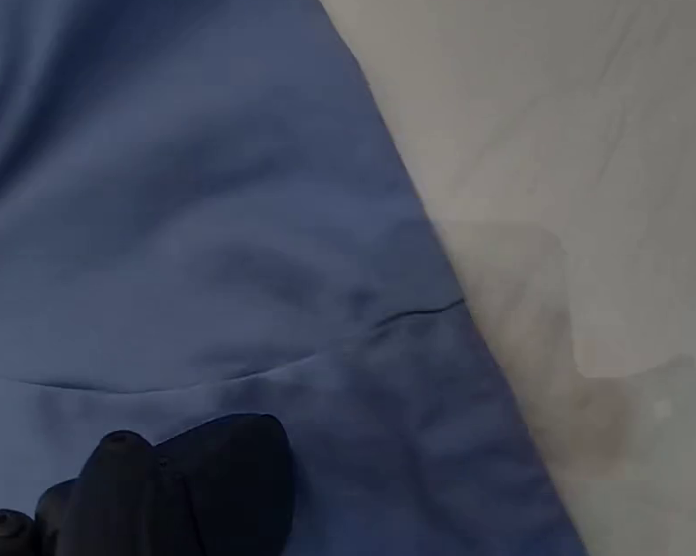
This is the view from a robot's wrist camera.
Say the depth of pixel column 227, row 174. (in cm)
~13.0 centimetres.
Depth check: is pixel column 352, row 11 in front of pixel column 626, row 539 from the camera's point of view? (yes/no)
No.
How far is it from pixel column 352, row 11 over to pixel column 626, row 539 (cm)?
~17.0 centimetres.
farther from camera: pixel column 644, row 216 than pixel column 265, row 3? (yes/no)
No.
Tell me the distance from the camera to pixel column 335, row 365. (in cm)
~11.5 centimetres.
What's the camera's distance to pixel column 193, row 209 (cm)?
~12.8 centimetres.
